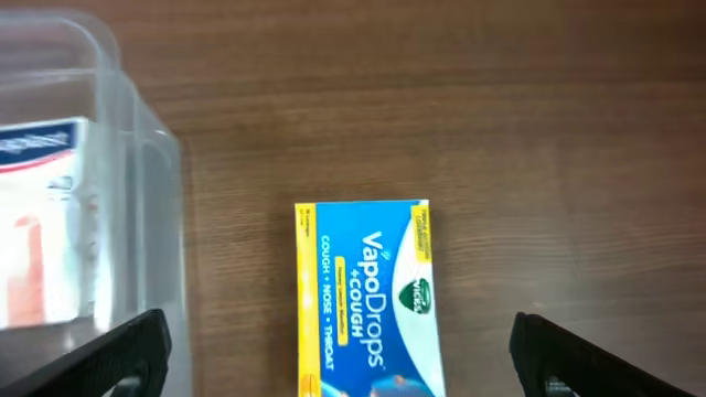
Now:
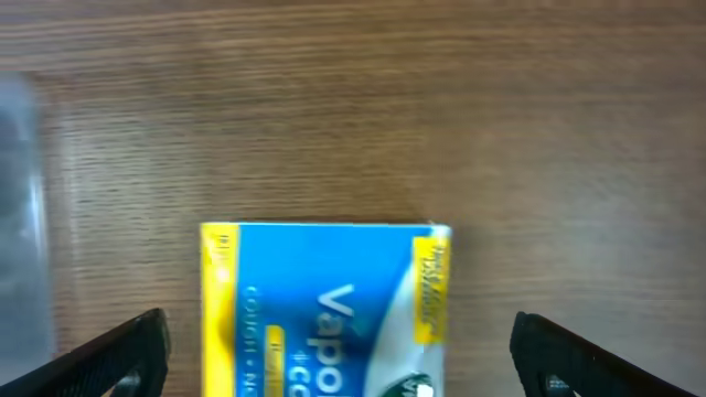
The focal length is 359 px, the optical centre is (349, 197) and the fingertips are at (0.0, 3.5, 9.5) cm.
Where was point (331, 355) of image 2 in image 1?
[372, 271]
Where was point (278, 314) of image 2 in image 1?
[341, 250]
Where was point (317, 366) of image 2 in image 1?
[364, 277]
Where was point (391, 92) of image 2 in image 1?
[385, 136]
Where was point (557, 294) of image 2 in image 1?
[492, 246]
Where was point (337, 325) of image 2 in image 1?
[374, 254]
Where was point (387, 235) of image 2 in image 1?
[397, 205]
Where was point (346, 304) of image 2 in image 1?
[378, 242]
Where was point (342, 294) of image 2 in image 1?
[375, 237]
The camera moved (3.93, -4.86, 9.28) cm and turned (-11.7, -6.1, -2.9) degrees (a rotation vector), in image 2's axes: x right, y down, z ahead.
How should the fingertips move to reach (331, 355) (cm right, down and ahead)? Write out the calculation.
Same point in image 1: (372, 271)
Lens distortion: small
With the camera's turn undone = (372, 271) rotated by (11.7, 6.1, 2.9) degrees = (408, 199)
Parallax in y = 199 − 355 = -156 px
Pixels from centre = 199 − 197 = 2 px
Depth = (focal length × move down − pixels from centre × move ahead) ÷ parallax = (359 × (-4.86) − 2 × 9.28) ÷ (-156) = (-1744.74 − 18.56) ÷ (-156) = -1763.3 ÷ (-156) = 11.3 cm
Right of the camera = (x − centre x) × depth ÷ focal length = (331 − 349) × 11.3 ÷ 359 = -0.6 cm
Down from the camera = (y − centre y) × depth ÷ focal length = (355 − 197) × 11.3 ÷ 359 = 5.0 cm
From the fingertips = (right, down, depth) − fingertips = (-0.6, 5.0, 11.3) − (0.0, 3.5, 9.5) = (-0.6, 1.5, 1.8) cm
Would closing now pinch that exact spot? no
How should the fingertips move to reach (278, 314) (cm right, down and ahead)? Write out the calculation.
Same point in image 1: (341, 250)
Lens distortion: small
With the camera's turn undone = (341, 250) rotated by (11.7, 6.1, 2.9) degrees = (379, 177)
Parallax in y = 177 − 314 = -137 px
Pixels from centre = 177 − 197 = -20 px
Depth = (focal length × move down − pixels from centre × move ahead) ÷ parallax = (359 × (-4.86) − (-20) × 9.28) ÷ (-137) = (-1744.74 − (-185.6)) ÷ (-137) = -1559.14 ÷ (-137) = 11.4 cm
Right of the camera = (x − centre x) × depth ÷ focal length = (278 − 349) × 11.4 ÷ 359 = -2.3 cm
Down from the camera = (y − centre y) × depth ÷ focal length = (314 − 197) × 11.4 ÷ 359 = 3.7 cm
From the fingertips = (right, down, depth) − fingertips = (-2.3, 3.7, 11.4) − (0.0, 3.5, 9.5) = (-2.3, 0.2, 1.9) cm
Would closing now pinch that exact spot? no
